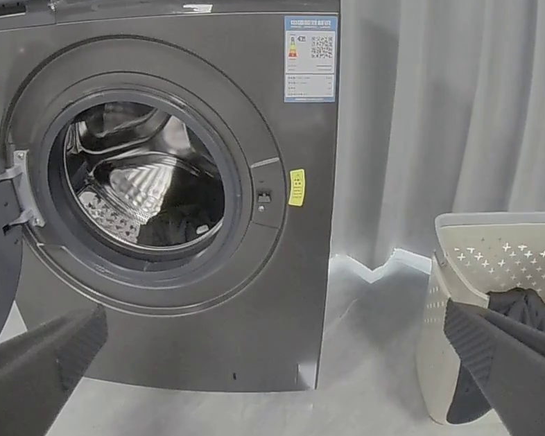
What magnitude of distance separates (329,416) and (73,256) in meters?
0.568

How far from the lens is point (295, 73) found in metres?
0.424

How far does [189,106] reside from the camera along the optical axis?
0.453m

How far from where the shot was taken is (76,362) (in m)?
0.091

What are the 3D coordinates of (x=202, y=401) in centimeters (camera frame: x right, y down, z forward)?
(-14.1, 38.9, 73.1)

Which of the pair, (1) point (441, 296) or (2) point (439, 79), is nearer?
(1) point (441, 296)

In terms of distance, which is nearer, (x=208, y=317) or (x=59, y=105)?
(x=59, y=105)

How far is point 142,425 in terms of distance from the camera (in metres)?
0.668

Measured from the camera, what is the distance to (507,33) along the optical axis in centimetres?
75.2

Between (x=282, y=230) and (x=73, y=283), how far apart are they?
0.385 m

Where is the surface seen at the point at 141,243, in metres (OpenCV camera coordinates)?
(-0.263, 0.058, 0.713)

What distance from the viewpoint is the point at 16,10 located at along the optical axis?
1.208 feet

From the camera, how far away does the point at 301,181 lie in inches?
19.54

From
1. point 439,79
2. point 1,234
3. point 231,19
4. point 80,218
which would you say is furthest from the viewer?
point 439,79

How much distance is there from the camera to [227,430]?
26.60 inches

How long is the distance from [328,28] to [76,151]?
0.643 meters

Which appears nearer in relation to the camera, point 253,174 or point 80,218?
point 253,174

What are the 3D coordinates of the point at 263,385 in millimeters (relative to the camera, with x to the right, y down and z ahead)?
(-18, 342, 725)

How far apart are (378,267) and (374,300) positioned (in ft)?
0.473

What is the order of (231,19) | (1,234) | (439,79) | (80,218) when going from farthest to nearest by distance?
(439,79)
(80,218)
(1,234)
(231,19)

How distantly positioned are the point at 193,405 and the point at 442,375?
481 mm

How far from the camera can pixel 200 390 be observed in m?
0.737

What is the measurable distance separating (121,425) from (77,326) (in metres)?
0.734
